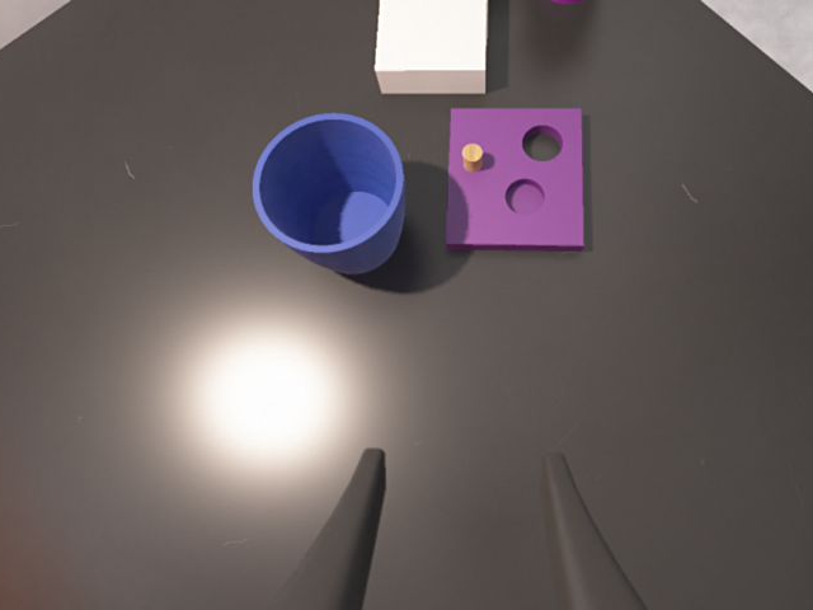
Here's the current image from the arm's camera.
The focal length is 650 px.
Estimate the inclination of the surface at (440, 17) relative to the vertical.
90°

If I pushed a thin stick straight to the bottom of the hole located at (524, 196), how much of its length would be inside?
0.9cm

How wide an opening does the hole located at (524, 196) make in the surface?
2.8cm

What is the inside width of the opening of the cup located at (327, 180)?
8.3cm

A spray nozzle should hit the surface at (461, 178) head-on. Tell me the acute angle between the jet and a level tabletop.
90°

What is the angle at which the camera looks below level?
73°

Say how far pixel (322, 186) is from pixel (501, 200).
12.6cm

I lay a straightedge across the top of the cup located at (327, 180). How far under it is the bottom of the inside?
7.7cm

